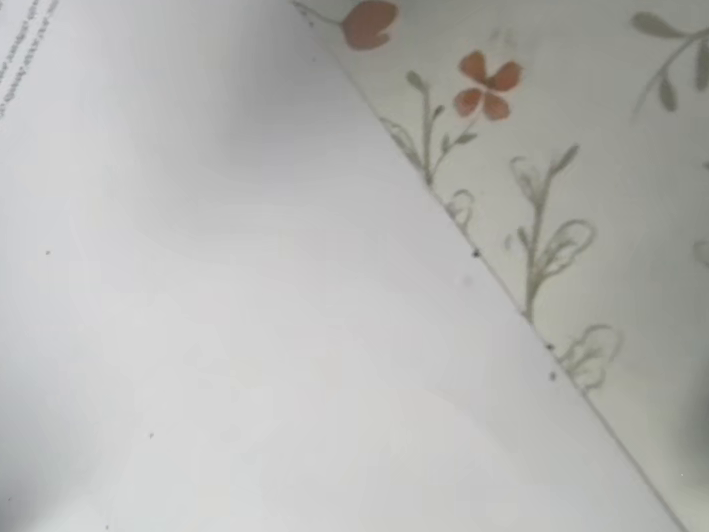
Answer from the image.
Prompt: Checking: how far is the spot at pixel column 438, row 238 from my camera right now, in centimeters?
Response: Approx. 13.0 centimeters.

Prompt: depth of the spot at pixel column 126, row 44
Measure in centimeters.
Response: Approx. 16.2 centimeters.

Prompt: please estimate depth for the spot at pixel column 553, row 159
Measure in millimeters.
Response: Approx. 116 millimeters.

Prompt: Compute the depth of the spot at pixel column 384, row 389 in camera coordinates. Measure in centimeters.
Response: Approx. 14.3 centimeters.

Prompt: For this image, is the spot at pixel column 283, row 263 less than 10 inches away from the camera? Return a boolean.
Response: True

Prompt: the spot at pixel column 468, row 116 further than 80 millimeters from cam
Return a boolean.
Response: True

